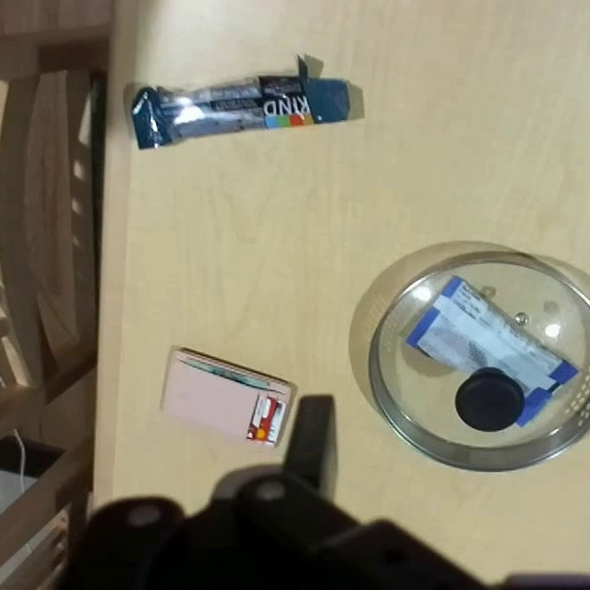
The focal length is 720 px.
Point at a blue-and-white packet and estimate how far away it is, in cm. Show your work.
Position in the image: (489, 337)
Edges: (428, 306), (547, 400)
Span in the image = √((547 - 428)² + (400 - 306)²) = 152 px
Real span ≈ 13.5 cm
Depth = focal length × real span / span in the image = 720 × 13.5 / 152 = 63.9 cm
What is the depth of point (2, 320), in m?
0.930
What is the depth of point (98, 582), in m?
0.092
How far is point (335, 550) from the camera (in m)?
0.093
